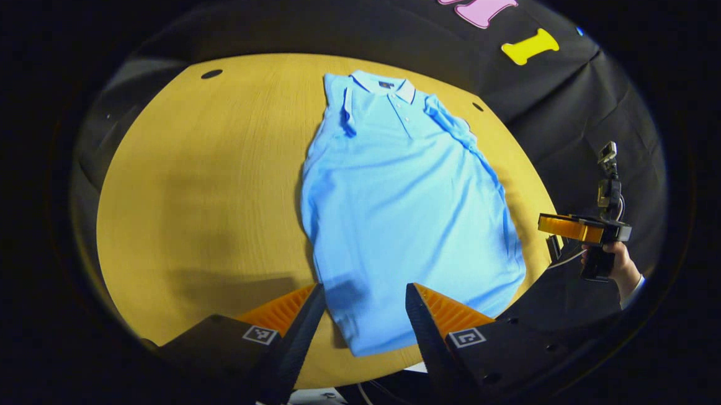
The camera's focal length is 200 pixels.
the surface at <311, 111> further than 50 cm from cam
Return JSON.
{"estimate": false}

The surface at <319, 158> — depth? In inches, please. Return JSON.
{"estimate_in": 9.2}

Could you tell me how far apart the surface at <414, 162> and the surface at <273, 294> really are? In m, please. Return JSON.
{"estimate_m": 0.272}

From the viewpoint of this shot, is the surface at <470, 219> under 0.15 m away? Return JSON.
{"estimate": false}

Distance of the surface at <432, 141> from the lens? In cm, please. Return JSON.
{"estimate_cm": 34.3}

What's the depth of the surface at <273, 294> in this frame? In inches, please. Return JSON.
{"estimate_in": 6.1}

